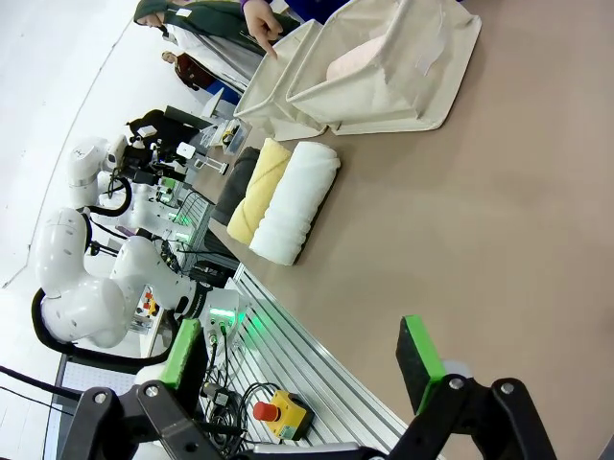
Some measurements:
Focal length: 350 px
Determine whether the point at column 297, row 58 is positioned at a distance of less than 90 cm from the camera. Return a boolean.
True
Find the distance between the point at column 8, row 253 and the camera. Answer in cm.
The camera is separated from the point at column 8, row 253 by 392.7 cm.
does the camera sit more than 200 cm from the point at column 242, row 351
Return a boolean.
False
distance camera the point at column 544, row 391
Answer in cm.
In this image, the depth of the point at column 544, row 391 is roughly 20.8 cm.
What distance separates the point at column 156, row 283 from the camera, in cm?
In this image, the depth of the point at column 156, row 283 is roughly 89.7 cm.
